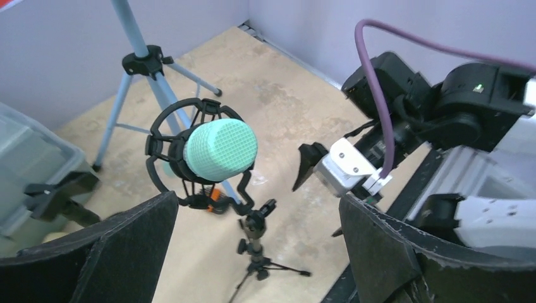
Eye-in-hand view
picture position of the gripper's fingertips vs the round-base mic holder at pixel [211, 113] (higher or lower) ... lower
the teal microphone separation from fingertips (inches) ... 1.8
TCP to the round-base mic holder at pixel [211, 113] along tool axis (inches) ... 4.5
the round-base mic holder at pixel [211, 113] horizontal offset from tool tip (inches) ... left: 1.9
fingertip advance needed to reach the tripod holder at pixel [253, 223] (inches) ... 1.7
